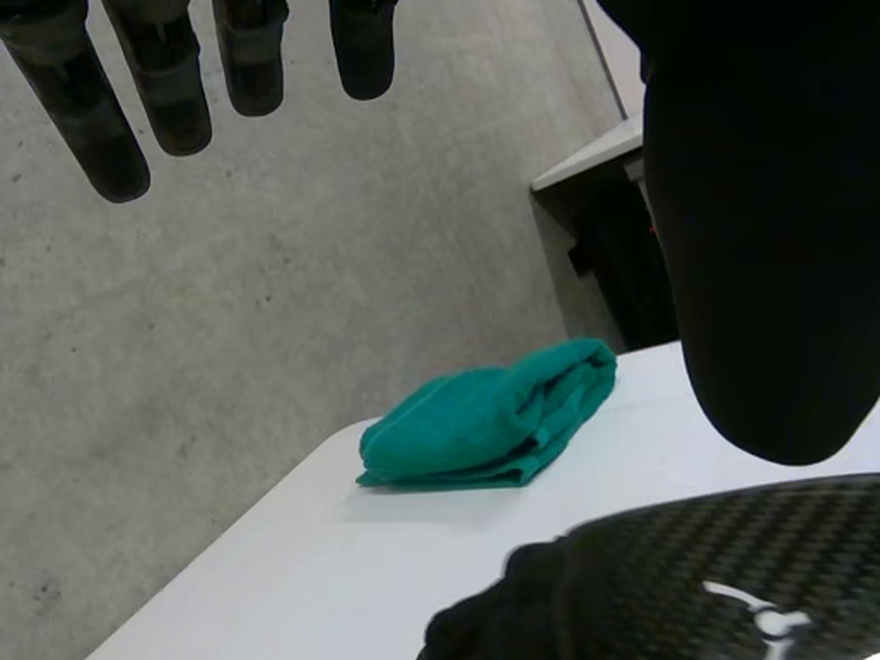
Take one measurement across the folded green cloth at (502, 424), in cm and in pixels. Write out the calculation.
True size ≈ 23.7 cm
Opposite edges: (363, 464), (608, 395)
Apparent size = √((608 − 363)² + (464 − 395)²) = 255 px
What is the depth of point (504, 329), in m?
1.41
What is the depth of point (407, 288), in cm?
117.8
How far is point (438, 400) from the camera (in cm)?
63.6
